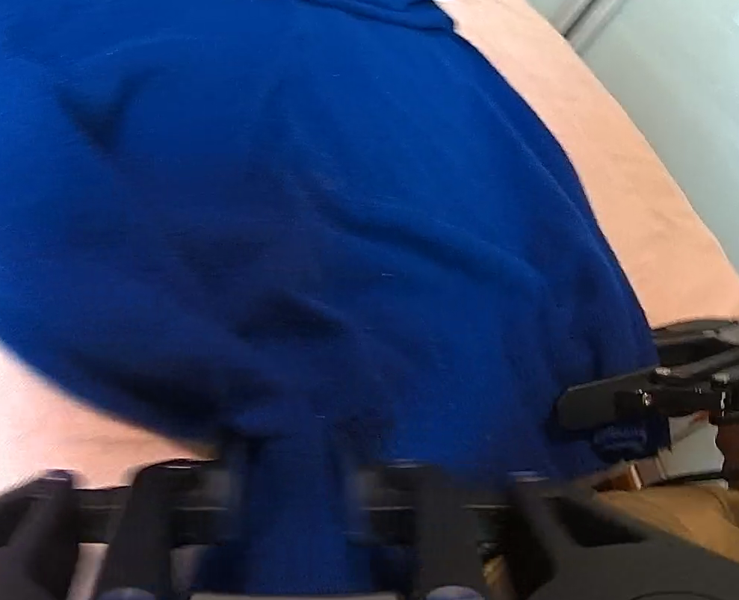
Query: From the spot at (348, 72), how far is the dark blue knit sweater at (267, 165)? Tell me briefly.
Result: Just about 10.8cm.
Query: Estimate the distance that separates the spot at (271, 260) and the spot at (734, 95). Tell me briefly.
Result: roughly 92.0cm
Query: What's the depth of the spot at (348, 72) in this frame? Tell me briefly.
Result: It's 29.4cm away.
